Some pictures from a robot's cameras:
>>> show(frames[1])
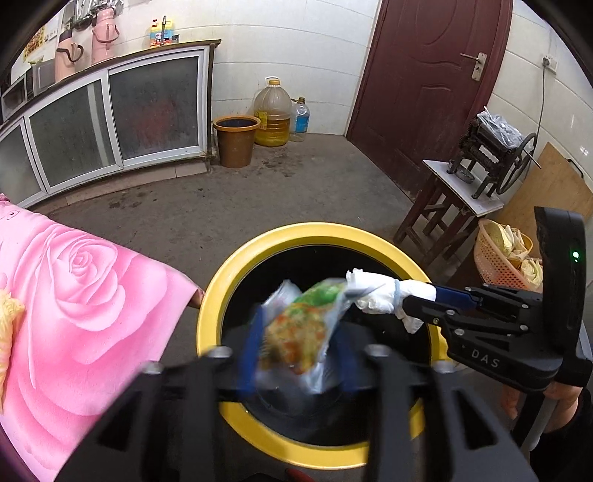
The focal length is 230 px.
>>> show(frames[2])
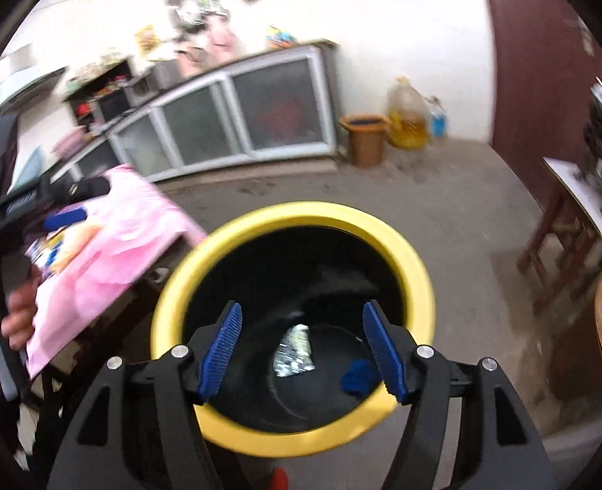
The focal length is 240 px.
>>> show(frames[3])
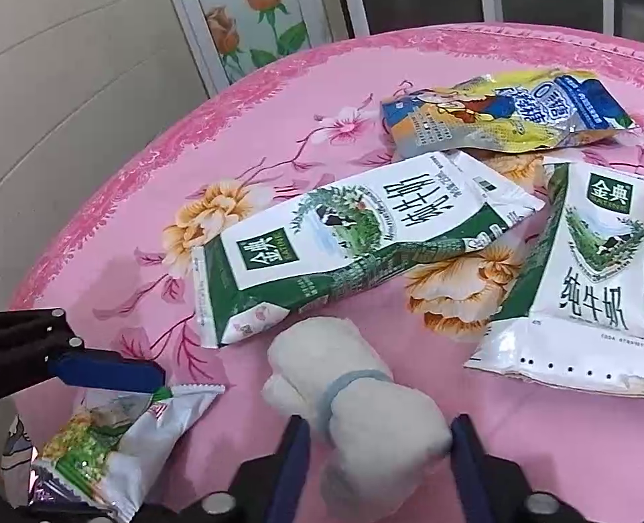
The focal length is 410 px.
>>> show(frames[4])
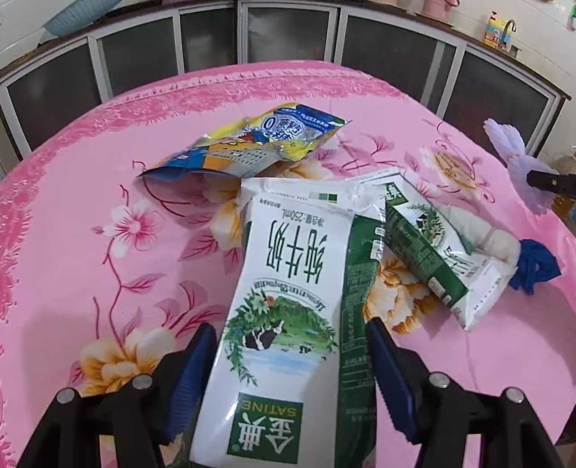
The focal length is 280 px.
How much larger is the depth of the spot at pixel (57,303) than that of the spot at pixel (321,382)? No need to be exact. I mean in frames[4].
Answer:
Estimated 7 cm.
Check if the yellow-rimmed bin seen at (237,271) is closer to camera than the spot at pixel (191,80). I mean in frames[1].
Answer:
Yes
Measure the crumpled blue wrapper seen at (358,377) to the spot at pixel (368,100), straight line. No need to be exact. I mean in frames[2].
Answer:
Around 168 cm.
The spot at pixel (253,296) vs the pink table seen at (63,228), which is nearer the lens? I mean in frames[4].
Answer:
Looks like the spot at pixel (253,296).
